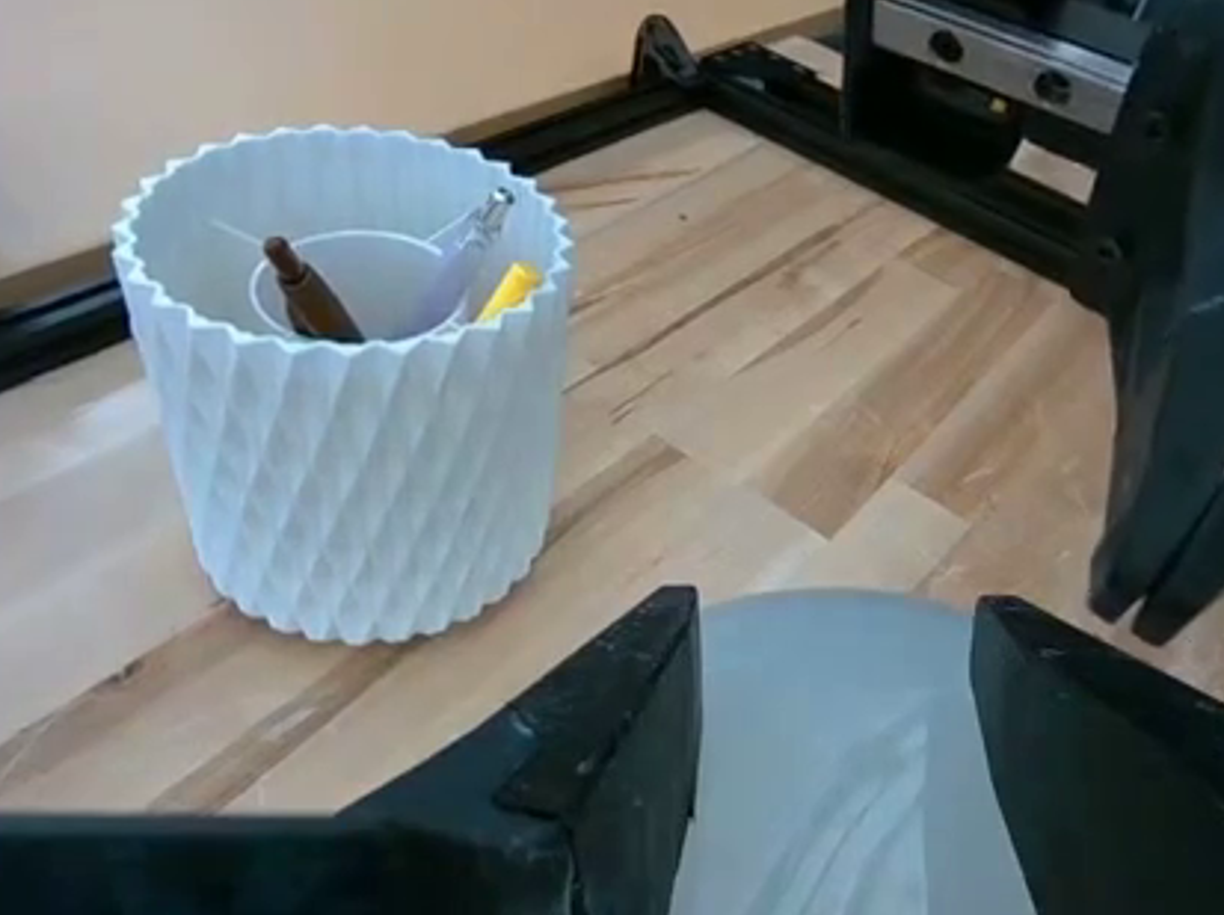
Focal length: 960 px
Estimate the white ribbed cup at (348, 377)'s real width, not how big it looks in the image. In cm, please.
approximately 10.7 cm
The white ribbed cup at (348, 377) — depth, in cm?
approximately 22.7 cm
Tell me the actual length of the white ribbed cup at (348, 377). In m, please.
approximately 0.158 m
